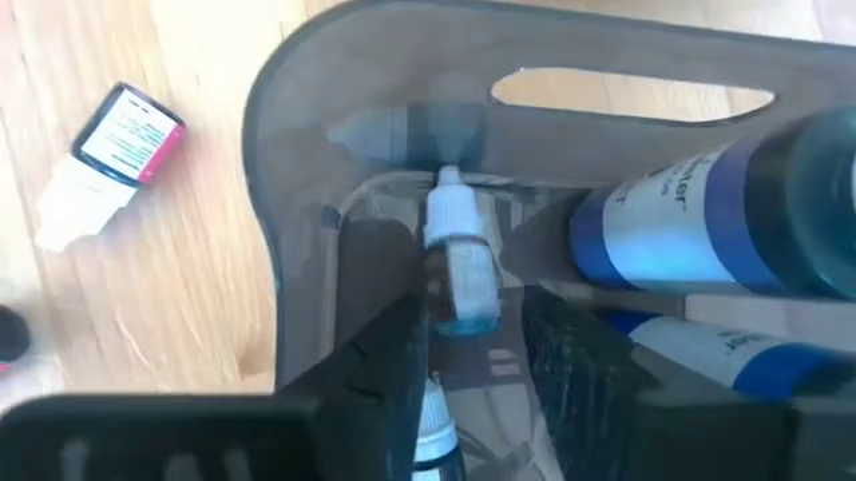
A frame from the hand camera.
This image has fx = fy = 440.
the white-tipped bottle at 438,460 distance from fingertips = 0.042m.
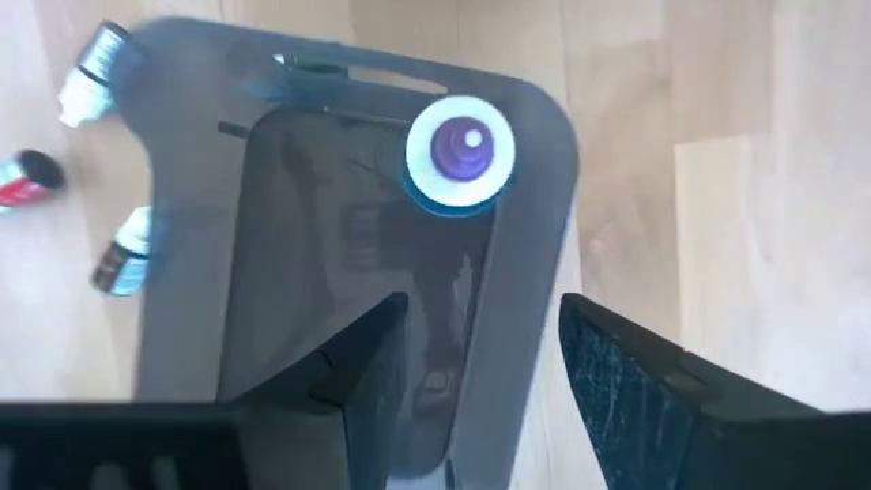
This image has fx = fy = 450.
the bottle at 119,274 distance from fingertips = 0.172m.
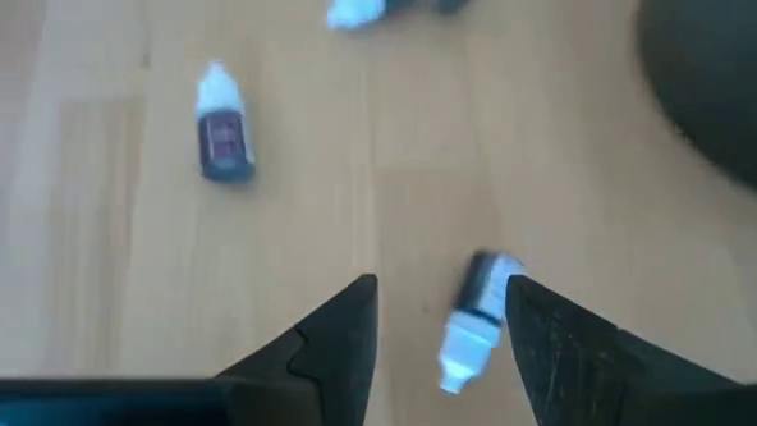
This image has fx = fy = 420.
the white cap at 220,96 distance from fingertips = 0.117m.
